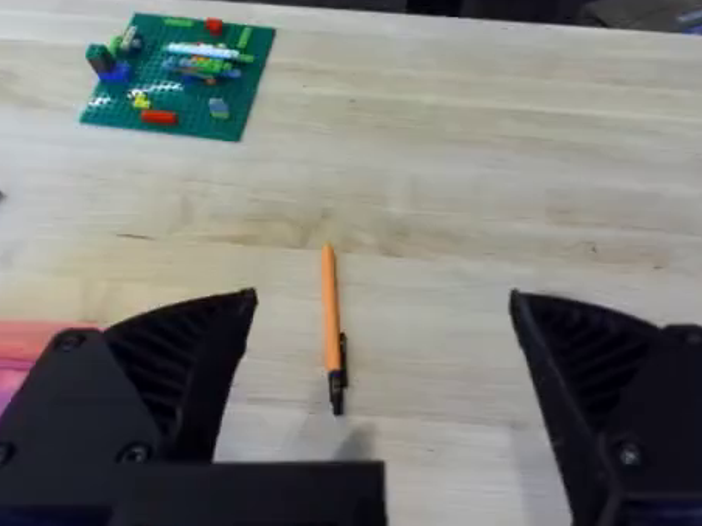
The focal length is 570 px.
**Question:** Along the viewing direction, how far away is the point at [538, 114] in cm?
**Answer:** 56 cm

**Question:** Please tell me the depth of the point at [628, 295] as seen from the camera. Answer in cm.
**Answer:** 47 cm

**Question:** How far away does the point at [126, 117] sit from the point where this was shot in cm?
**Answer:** 57 cm

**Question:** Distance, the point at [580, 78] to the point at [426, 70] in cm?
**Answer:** 16 cm

